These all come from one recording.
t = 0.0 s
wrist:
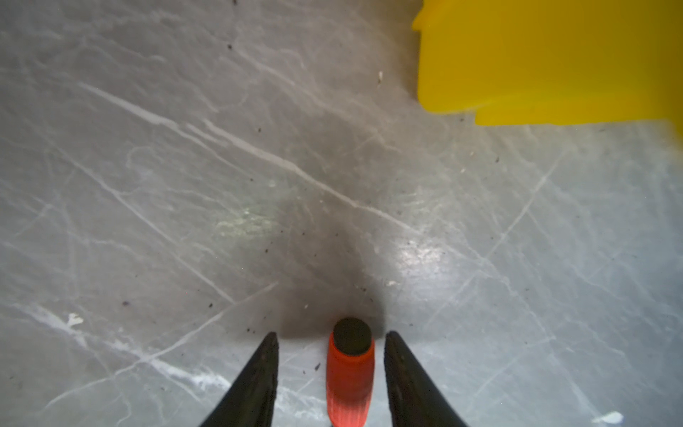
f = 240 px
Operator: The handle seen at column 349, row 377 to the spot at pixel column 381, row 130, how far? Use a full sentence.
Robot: The vector from the handle seen at column 349, row 377 to the spot at pixel column 381, row 130 has a length of 8.6 cm.
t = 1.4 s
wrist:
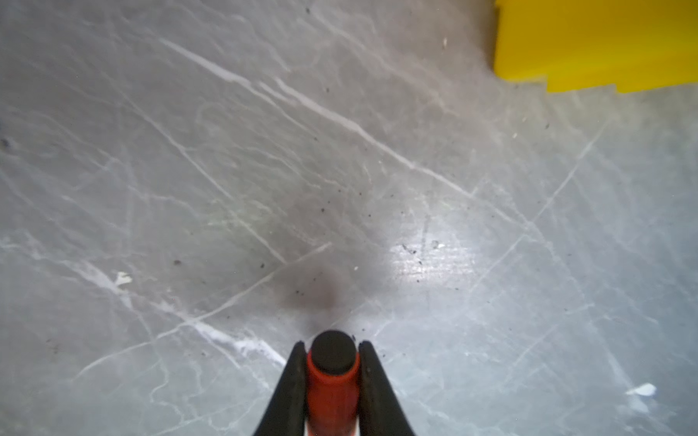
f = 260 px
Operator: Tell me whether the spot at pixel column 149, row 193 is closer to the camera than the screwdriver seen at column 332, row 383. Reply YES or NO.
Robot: NO
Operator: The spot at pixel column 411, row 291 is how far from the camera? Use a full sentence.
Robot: Relative to the camera, the spot at pixel column 411, row 291 sits at a depth of 11.6 cm.
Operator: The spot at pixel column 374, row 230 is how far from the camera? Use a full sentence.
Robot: Measured from the camera, the spot at pixel column 374, row 230 is 10.7 cm away.
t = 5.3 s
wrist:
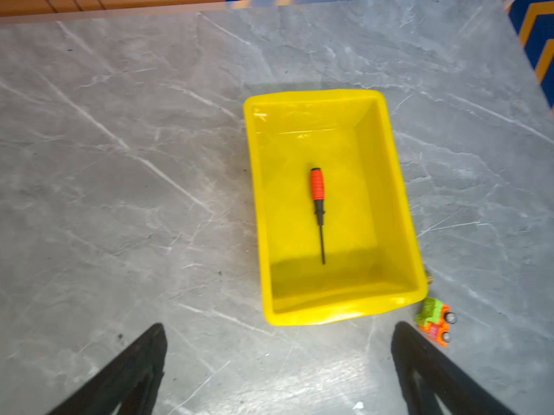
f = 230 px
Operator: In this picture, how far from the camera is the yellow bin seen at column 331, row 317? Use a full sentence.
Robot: The yellow bin seen at column 331, row 317 lies at roughly 23.9 cm from the camera.
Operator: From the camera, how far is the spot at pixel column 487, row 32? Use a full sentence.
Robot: Seen from the camera, the spot at pixel column 487, row 32 lies at a depth of 43.4 cm.
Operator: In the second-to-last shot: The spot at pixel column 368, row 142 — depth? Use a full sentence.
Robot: The image puts the spot at pixel column 368, row 142 at a depth of 9.8 cm.
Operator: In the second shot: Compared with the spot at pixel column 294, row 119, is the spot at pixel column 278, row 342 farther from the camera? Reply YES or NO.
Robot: YES
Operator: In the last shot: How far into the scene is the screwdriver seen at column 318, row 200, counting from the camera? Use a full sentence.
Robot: The estimated depth of the screwdriver seen at column 318, row 200 from the camera is 32.5 cm.
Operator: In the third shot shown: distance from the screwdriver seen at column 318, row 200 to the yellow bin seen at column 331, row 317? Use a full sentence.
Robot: The distance of the screwdriver seen at column 318, row 200 from the yellow bin seen at column 331, row 317 is about 14.4 cm.
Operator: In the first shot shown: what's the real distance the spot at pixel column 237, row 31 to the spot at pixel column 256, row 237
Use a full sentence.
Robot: The spot at pixel column 237, row 31 and the spot at pixel column 256, row 237 are 6.5 cm apart.
